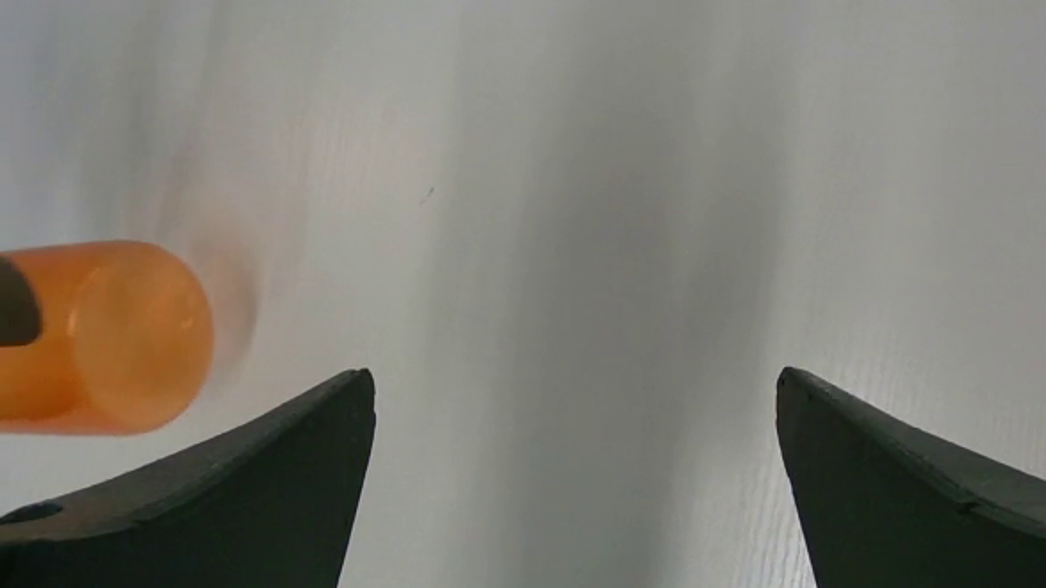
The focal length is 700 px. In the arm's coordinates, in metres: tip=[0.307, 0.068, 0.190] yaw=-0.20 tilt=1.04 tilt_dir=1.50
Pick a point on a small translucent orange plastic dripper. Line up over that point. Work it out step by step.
Small translucent orange plastic dripper: at (116, 362)
Going straight down, the gripper lands at: (661, 391)
Offset right in the picture ≈ -0.198 m
Offset up in the picture ≈ 0.011 m
Picture right, in the arm's axes = (cos(yaw), sin(yaw)) = (cos(-0.20), sin(-0.20)) = (0.980, -0.199)
Picture up, in the arm's axes = (-sin(yaw), cos(yaw)) = (0.199, 0.980)
Move = offset right · picture right + offset up · picture up = -0.198 · (0.980, -0.199) + 0.011 · (0.199, 0.980) = (-0.192, 0.050) m
New position = tip + move = (0.307, 0.068) + (-0.192, 0.050) = (0.115, 0.118) m
Length of the move = √((-0.192)² + 0.050²) = 0.198 m
Already lined up (within 0.02 m)? 0.198 ≥ 0.02, so no
